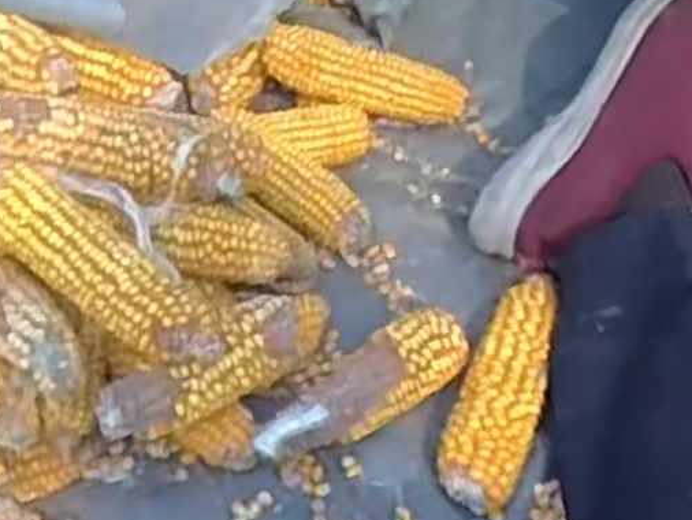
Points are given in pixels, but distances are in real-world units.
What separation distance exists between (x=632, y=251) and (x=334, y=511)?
0.806 feet

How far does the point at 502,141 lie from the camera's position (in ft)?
2.77

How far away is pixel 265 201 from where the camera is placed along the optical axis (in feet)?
2.45

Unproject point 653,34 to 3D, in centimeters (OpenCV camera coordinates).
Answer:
(19.4, -14.2, 70.8)

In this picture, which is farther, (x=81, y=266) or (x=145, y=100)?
(x=145, y=100)

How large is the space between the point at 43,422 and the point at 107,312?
0.286ft

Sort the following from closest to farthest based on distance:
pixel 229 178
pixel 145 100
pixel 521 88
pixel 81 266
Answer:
1. pixel 81 266
2. pixel 229 178
3. pixel 145 100
4. pixel 521 88

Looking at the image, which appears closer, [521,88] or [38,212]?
[38,212]

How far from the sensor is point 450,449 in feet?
2.10

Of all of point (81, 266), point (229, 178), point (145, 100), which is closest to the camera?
point (81, 266)

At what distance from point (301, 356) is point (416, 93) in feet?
0.77

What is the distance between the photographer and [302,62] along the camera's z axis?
0.78 metres

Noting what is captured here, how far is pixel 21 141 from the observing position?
2.140ft

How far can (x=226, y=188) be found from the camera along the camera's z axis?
26.26 inches

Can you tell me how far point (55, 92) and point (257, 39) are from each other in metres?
0.15

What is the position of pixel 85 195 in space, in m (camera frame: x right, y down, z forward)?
(-0.161, -0.040, 0.660)

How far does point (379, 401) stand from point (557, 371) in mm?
115

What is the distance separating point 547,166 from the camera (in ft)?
2.37

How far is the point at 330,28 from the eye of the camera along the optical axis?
0.81 metres

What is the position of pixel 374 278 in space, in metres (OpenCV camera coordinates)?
(0.019, 0.013, 0.764)

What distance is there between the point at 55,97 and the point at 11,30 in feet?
0.18

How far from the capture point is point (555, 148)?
28.53 inches

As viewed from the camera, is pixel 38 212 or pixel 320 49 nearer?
pixel 38 212
